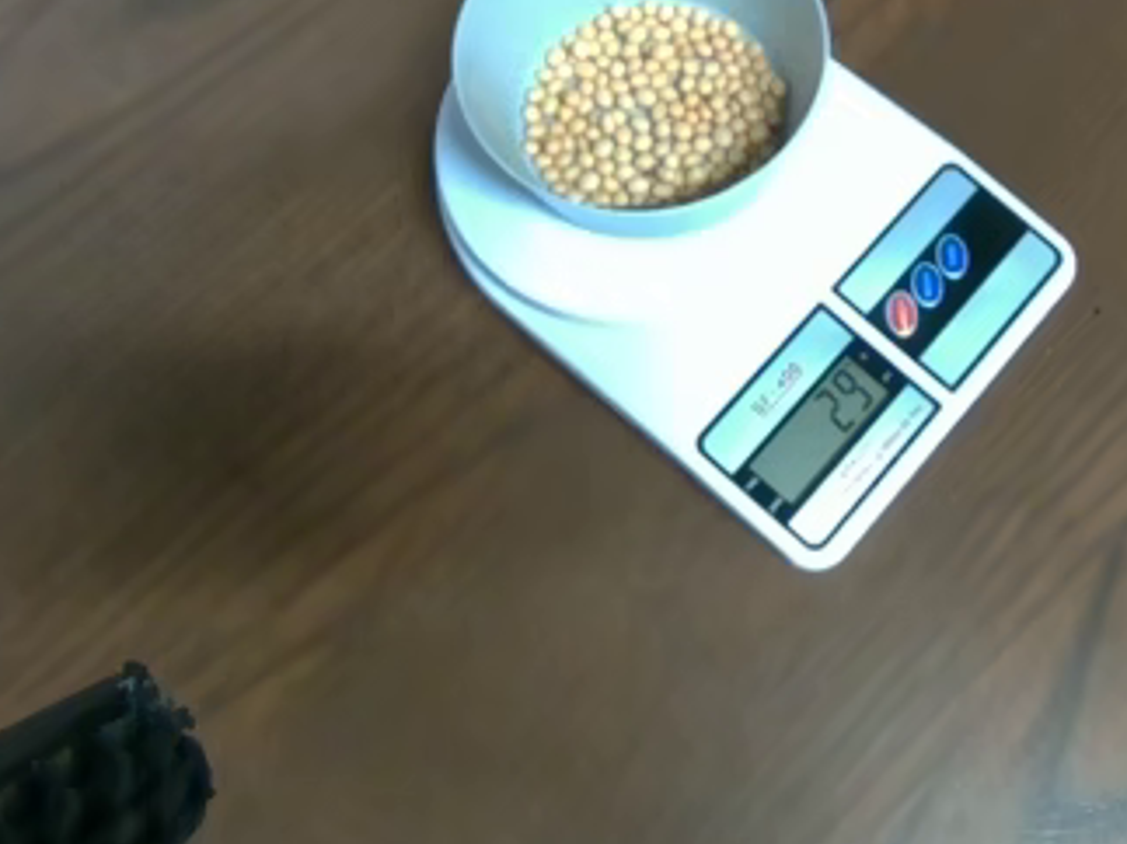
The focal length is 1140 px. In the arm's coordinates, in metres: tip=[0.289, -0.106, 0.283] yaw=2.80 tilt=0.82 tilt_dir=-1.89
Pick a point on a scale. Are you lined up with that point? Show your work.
Scale: at (793, 336)
Going straight down, the gripper lands at: (754, 779)
Error right in the image ≈ 0.014 m
Error up in the image ≈ 0.146 m
Image right, in the arm's axes = (cos(yaw), sin(yaw)) = (cos(2.80), sin(2.80)) = (-0.942, 0.335)
Image up, in the arm's axes = (-sin(yaw), cos(yaw)) = (-0.335, -0.942)
Move = error right * image right + error up * image up = 0.014 * (-0.942, 0.335) + 0.146 * (-0.335, -0.942) = (-0.062, -0.133) m
Target = tip + move = (0.289, -0.106) + (-0.062, -0.133) = (0.227, -0.239) m
Length of the move = sqrt((-0.062)^2 + (-0.133)^2) = 0.147 m
Lined up (within 0.02 m)? 0.147 >= 0.02, so no
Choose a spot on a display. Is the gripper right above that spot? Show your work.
Display: at (842, 406)
Going straight down, the gripper lands at: (754, 779)
Error right in the image ≈ 0.031 m
Error up in the image ≈ 0.121 m
Image right, in the arm's axes = (cos(yaw), sin(yaw)) = (cos(2.80), sin(2.80)) = (-0.942, 0.335)
Image up, in the arm's axes = (-sin(yaw), cos(yaw)) = (-0.335, -0.942)
Move = error right * image right + error up * image up = 0.031 * (-0.942, 0.335) + 0.121 * (-0.335, -0.942) = (-0.070, -0.104) m
Target = tip + move = (0.289, -0.106) + (-0.070, -0.104) = (0.219, -0.210) m
Length of the move = sqrt((-0.070)^2 + (-0.104)^2) = 0.125 m
Lined up (within 0.02 m)? 0.125 >= 0.02, so no
